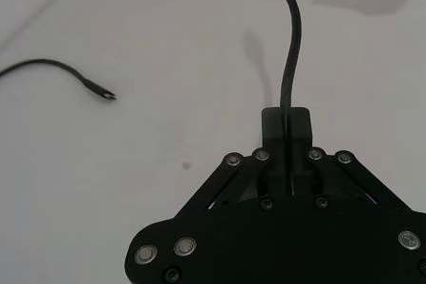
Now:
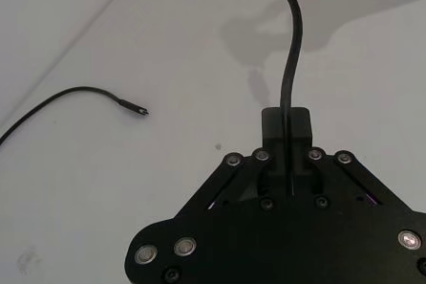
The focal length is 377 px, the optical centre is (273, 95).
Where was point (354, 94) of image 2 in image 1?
[361, 116]
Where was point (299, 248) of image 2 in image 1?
on the gripper
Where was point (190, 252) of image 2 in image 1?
on the gripper
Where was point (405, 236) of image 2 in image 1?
on the gripper
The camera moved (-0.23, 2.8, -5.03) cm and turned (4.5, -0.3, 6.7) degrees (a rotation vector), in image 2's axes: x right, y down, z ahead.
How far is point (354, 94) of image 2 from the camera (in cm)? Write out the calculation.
In image 1: (361, 116)
Lens distortion: small
With the camera's turn undone = (361, 116) rotated by (-4.5, 0.3, -6.7) degrees = (367, 135)
Parallax in y = 135 - 94 = 41 px
Pixels from centre = 135 - 95 = 40 px
Depth = (focal length * move down - pixels from centre * move ahead) / parallax = (377 * 2.8 - 40 * (-5.03)) / 41 = (1055.6 - (-201.2)) / 41 = 1256.8 / 41 = 30.7 cm
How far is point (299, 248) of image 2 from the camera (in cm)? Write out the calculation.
In image 1: it moves with the camera, so can't triangulate
Estimated depth: about 9.6 cm
